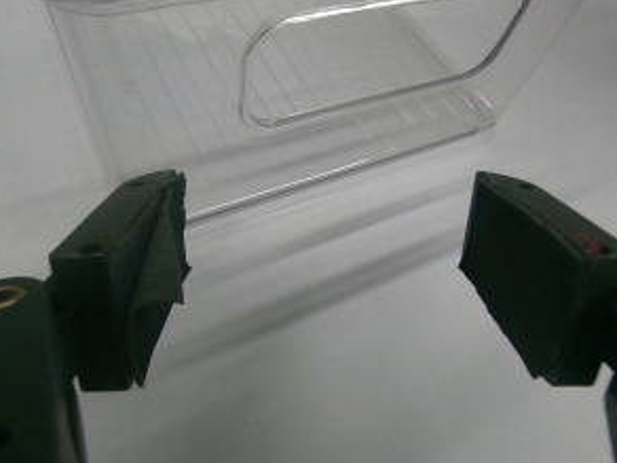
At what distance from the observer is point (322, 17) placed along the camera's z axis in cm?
21.6

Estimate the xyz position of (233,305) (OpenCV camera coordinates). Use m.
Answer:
(-0.023, 0.022, 0.139)

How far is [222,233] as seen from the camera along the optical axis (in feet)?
0.492

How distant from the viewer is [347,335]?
0.140 m

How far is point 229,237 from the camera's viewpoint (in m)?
0.150

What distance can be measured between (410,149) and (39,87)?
0.142 m

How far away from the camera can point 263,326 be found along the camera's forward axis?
0.137m

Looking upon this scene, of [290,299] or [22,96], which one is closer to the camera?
[290,299]

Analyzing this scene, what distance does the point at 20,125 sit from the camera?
15.7cm

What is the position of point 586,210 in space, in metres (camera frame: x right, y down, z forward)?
(0.110, -0.008, 0.182)

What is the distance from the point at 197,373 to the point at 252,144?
0.084 metres

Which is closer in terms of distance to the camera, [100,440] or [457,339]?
[100,440]

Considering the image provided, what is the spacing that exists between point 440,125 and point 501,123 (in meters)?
0.030

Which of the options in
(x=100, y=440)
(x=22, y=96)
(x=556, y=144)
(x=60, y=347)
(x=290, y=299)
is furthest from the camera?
(x=556, y=144)

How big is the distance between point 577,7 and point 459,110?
0.123 m

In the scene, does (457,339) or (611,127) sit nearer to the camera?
(457,339)

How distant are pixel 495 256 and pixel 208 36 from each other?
0.157 metres

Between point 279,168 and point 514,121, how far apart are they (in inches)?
4.30

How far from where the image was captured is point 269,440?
0.121m

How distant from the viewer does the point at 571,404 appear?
0.461 ft

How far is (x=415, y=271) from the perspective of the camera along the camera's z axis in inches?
6.11

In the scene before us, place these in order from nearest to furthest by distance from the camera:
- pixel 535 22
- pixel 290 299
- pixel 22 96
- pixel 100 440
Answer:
pixel 100 440 → pixel 290 299 → pixel 22 96 → pixel 535 22

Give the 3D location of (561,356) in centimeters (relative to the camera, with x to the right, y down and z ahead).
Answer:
(4.5, 2.2, 8.1)
